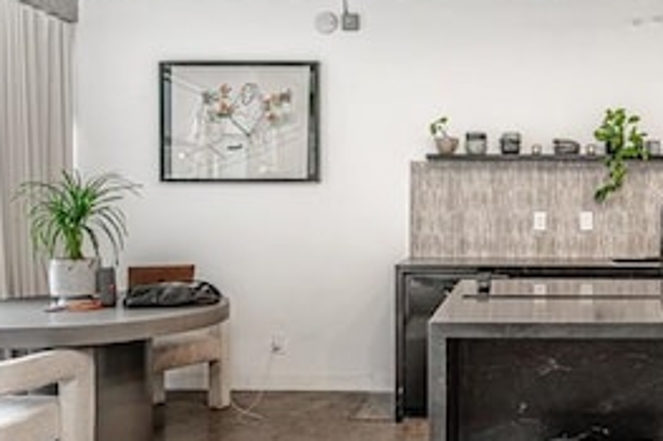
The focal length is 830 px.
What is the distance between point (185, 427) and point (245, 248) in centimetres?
127

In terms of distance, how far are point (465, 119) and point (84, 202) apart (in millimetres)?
2426

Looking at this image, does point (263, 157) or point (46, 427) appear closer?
point (46, 427)

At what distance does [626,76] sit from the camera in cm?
503

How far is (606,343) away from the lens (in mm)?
2469

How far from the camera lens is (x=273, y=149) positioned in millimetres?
5371

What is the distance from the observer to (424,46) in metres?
5.23

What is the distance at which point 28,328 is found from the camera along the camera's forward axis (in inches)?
131

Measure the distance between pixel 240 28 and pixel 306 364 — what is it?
7.10 ft

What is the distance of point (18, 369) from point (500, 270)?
2.57m

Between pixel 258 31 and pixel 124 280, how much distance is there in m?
1.78

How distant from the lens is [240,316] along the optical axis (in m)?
5.44

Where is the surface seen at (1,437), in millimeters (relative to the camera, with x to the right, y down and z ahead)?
(-1122, 750, 3089)

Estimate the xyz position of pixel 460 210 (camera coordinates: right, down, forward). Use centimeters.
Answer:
(82, -6, 517)

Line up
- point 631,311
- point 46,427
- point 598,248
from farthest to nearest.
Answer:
1. point 598,248
2. point 46,427
3. point 631,311

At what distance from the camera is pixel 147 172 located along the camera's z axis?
553 cm

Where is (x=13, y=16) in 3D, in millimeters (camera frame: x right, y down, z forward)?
(-1681, -1105, 4791)

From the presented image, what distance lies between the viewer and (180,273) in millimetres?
5072

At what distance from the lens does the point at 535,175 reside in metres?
5.10

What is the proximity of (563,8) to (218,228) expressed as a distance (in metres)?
2.59

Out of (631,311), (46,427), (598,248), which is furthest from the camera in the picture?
(598,248)

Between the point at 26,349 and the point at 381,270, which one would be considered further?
the point at 381,270
